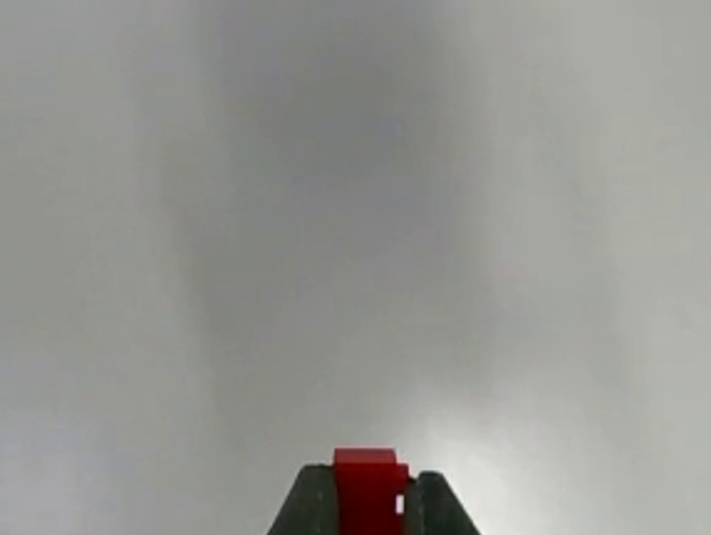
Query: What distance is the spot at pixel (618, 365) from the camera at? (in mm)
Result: 290 millimeters
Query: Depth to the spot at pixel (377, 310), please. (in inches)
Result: 11.4 inches
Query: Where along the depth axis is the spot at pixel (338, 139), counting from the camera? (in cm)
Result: 28.9 centimeters
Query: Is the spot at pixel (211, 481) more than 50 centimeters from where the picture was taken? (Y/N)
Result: N
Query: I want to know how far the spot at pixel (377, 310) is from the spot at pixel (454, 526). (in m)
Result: 0.178 meters
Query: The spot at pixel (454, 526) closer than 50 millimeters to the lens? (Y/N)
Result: N
